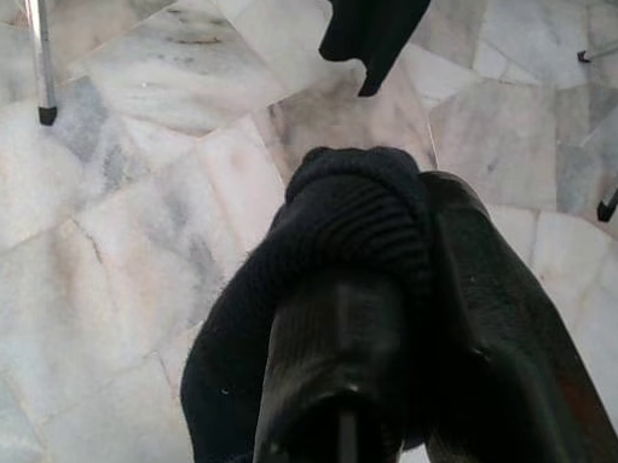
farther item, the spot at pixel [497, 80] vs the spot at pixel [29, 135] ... The spot at pixel [497, 80].
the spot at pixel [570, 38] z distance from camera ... 1.09 m.
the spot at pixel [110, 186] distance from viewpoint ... 0.85 m.
